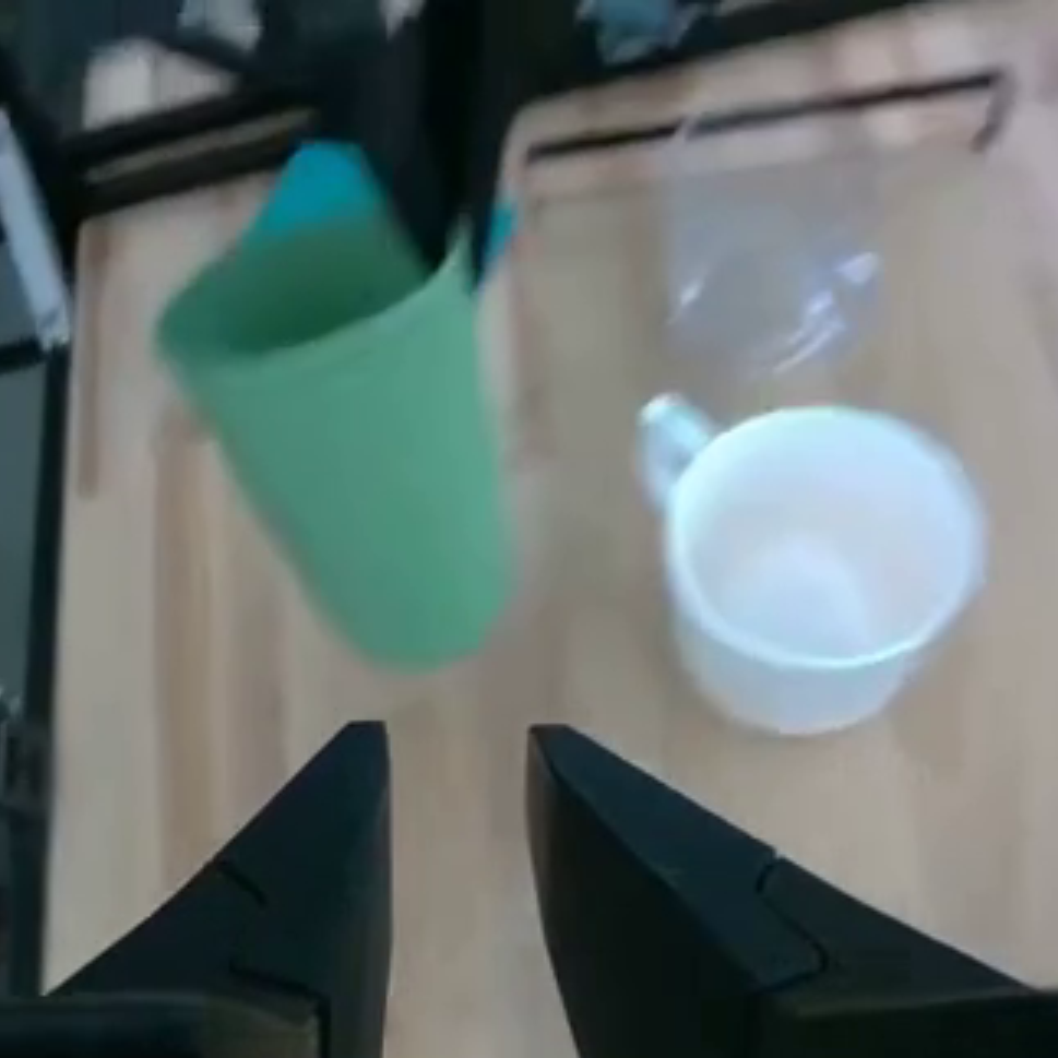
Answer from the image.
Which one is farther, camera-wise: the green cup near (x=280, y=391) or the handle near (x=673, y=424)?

the handle

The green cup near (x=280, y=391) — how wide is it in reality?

2.7 inches

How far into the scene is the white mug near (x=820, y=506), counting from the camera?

13.5 inches

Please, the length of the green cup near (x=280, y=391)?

5.0 inches

